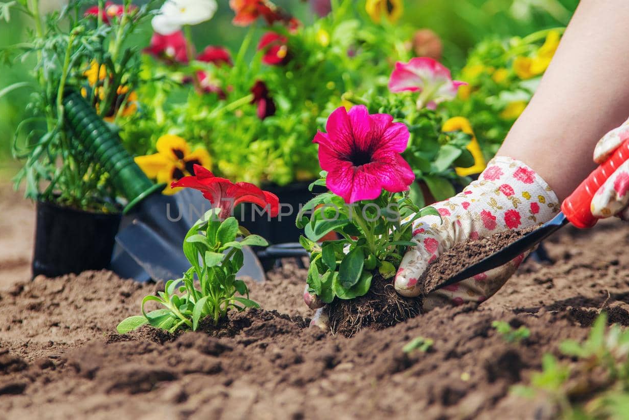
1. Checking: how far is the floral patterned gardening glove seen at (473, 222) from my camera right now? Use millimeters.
Approximately 661 mm.
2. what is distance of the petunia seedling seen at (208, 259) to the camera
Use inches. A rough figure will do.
The depth is 25 in.
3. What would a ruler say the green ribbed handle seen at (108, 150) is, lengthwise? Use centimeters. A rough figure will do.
Somewhere around 12 cm.
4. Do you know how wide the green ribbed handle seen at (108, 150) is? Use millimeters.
Around 29 mm, I'd say.
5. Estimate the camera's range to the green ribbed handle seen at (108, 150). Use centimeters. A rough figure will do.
The depth is 84 cm.
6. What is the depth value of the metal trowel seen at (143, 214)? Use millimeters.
852 mm.
